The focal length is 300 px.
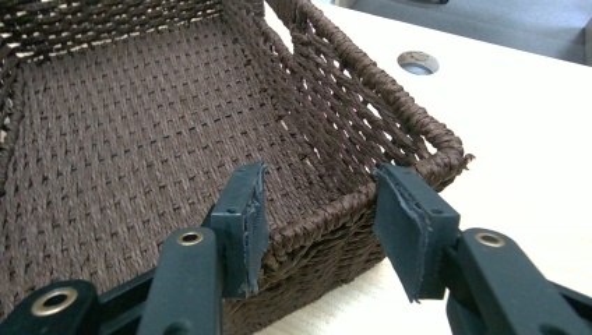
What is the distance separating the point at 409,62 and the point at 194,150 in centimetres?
27.1

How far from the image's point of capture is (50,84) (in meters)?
0.314

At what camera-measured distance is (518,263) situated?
5.8 cm

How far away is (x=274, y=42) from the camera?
0.285 meters

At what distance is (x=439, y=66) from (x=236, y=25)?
24.5 cm

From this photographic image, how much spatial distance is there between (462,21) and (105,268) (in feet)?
6.111

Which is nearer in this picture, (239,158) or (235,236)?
(235,236)

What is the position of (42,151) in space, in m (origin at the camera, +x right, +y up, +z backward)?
(-0.223, 0.014, -0.266)

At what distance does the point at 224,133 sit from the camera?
0.280 meters

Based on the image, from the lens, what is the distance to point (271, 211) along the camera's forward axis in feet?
0.772

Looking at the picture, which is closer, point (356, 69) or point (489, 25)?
point (356, 69)

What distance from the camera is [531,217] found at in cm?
23.8

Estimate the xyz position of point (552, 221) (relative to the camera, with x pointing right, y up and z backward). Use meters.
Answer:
(0.201, -0.042, -0.236)

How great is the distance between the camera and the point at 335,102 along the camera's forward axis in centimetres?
21.6

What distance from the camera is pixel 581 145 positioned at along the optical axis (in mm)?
282

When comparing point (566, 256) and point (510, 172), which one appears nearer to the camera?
point (566, 256)

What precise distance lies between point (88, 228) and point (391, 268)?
0.224 meters
